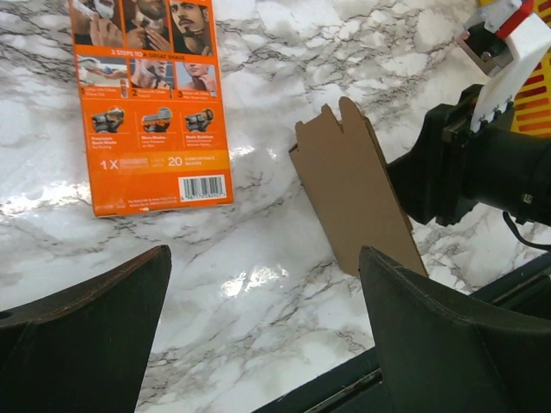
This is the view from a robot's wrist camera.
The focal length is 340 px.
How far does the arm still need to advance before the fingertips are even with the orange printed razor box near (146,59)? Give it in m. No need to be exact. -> About 0.16 m.
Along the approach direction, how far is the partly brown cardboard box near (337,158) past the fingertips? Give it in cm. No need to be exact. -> About 12 cm.
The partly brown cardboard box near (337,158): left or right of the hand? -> Right.
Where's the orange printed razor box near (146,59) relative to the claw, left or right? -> Left.
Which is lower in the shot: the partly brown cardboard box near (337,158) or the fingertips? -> The fingertips.
